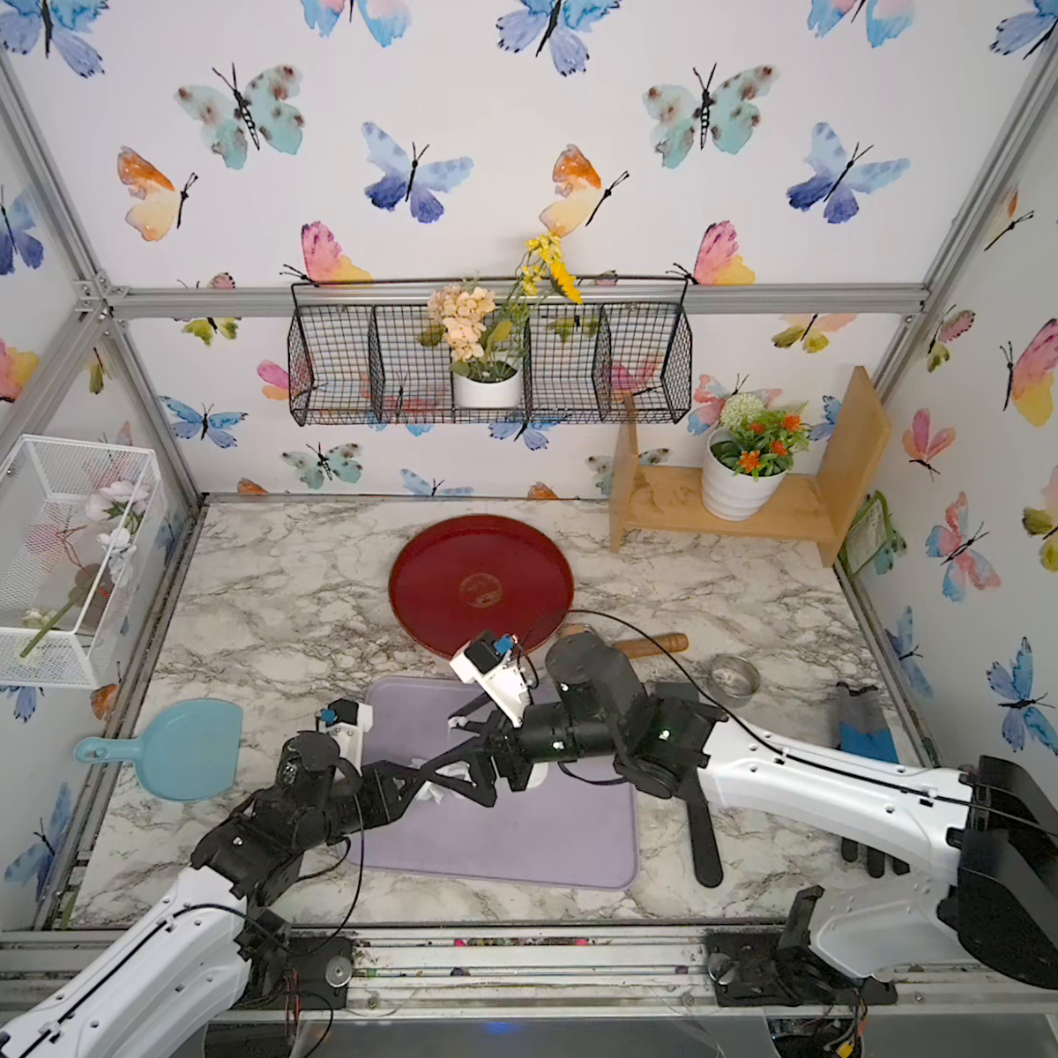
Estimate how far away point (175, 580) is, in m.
1.175
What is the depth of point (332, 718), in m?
0.766
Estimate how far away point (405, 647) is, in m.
1.033
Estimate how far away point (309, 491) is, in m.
1.267
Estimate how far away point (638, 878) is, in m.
0.819
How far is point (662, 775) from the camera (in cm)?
56.4
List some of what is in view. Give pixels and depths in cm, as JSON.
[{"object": "white ribbed flower pot", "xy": [728, 495], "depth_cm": 105.9}, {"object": "pink artificial flower stem", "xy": [118, 547], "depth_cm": 72.0}, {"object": "wooden shelf", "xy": [669, 502], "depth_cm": 113.0}, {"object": "teal plastic scoop", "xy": [186, 748], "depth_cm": 92.6}]
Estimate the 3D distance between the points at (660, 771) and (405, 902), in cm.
41.6
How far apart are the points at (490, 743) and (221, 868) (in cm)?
26.2
